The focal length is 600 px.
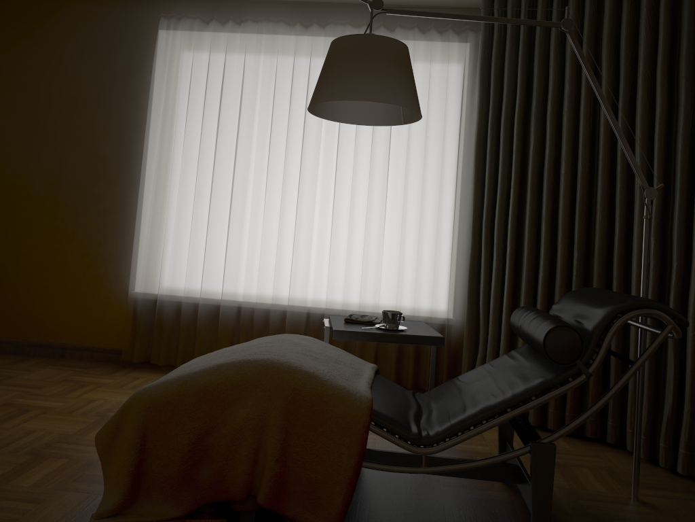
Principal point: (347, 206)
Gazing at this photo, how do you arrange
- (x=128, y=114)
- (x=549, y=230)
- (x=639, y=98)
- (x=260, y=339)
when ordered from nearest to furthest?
(x=260, y=339) → (x=639, y=98) → (x=549, y=230) → (x=128, y=114)

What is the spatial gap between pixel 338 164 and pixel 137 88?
1.48m

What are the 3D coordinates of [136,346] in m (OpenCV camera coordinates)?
(-1.34, 0.89, 3.81)

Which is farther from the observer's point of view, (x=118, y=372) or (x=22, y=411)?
(x=118, y=372)

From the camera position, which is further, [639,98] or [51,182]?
[51,182]

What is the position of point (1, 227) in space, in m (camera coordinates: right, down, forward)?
(-2.34, 0.14, 4.06)

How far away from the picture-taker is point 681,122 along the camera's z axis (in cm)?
275

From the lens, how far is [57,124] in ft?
13.4

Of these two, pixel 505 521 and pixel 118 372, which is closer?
pixel 505 521

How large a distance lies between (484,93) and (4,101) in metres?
3.22

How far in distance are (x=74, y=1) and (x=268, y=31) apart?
1.42 metres

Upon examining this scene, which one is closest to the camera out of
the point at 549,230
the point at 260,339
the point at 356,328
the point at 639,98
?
the point at 260,339

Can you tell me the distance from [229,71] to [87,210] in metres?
1.33

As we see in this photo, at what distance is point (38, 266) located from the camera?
4022mm

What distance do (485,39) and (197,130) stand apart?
1906mm

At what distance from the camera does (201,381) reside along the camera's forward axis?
1927 mm

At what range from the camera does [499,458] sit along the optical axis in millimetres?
1849

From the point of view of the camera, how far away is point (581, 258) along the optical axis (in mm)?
3083

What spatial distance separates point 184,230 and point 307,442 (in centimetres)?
228

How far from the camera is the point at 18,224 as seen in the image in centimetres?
405

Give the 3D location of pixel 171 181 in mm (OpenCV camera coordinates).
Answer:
(-1142, -167, 3887)

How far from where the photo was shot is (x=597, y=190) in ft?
10.0

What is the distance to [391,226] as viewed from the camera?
3.77 metres
